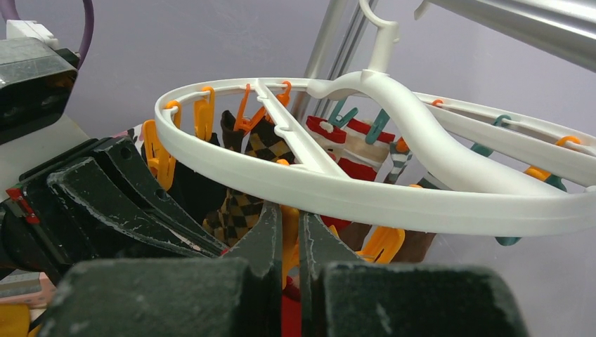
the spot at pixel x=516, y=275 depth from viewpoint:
15 in
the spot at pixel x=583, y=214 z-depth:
5 in
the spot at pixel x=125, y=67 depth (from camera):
26 in
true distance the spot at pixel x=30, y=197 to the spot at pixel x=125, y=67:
25 in
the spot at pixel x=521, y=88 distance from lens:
16 in
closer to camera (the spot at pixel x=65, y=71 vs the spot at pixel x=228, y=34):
The spot at pixel x=65, y=71
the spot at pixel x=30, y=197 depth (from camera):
6 in
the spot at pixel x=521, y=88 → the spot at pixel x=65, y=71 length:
19 in
